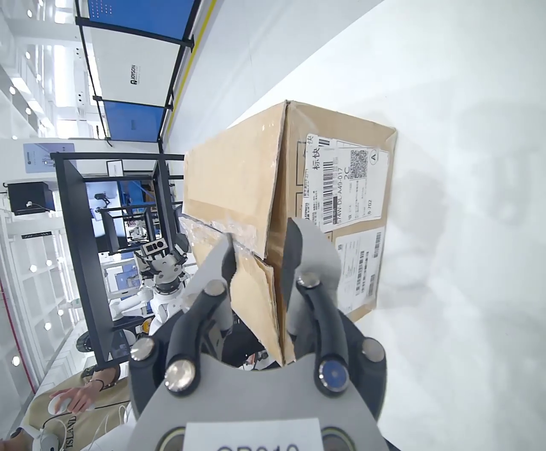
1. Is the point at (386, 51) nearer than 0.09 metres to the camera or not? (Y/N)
N
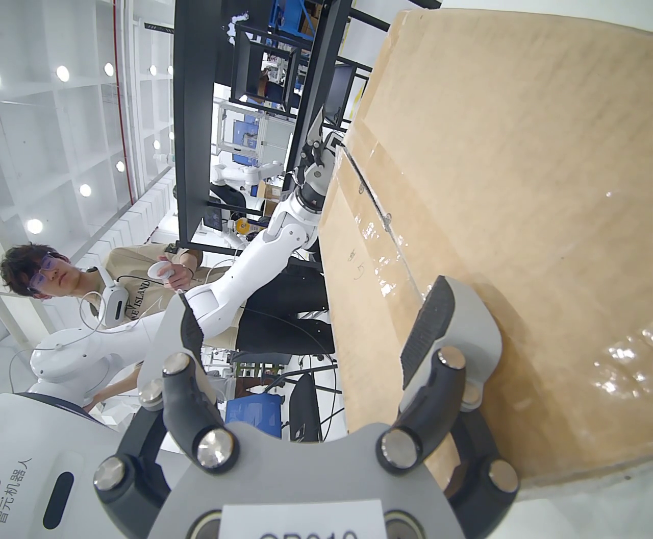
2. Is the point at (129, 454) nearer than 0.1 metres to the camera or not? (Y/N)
Y
